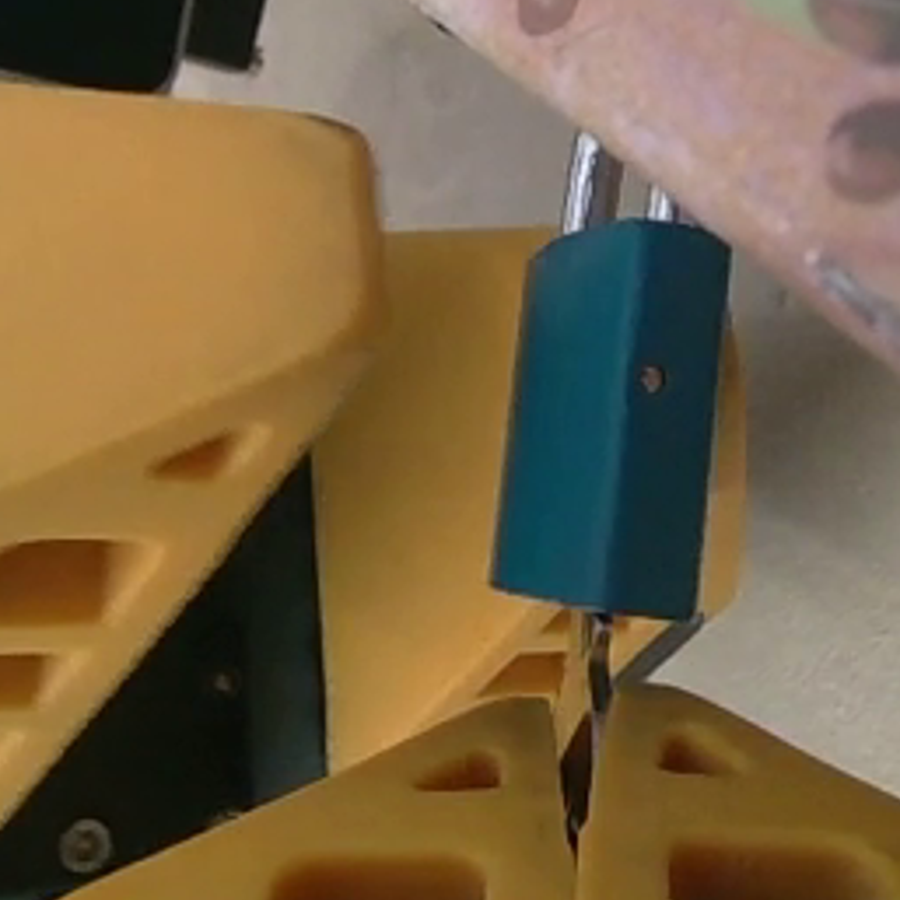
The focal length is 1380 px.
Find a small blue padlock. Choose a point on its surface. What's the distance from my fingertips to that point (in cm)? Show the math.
Where the fingertips would meet: pixel (579, 762), depth ≈ 9.4 cm
Small blue padlock: pixel (614, 421), depth ≈ 9.3 cm
Forward = object depth − fingertip depth = 9.3 − 9.4 = -0.1 cm
Right of the fingertips ≈ 0.2 cm
Down from the fingertips ≈ -2.3 cm
Straight-line distance = √(forward² + right² + down²) = √((-0.1)² + 0.2² + (-2.3)²) = 2.3 cm
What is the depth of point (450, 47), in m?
0.245
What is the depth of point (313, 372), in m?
0.081
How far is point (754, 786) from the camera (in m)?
0.077
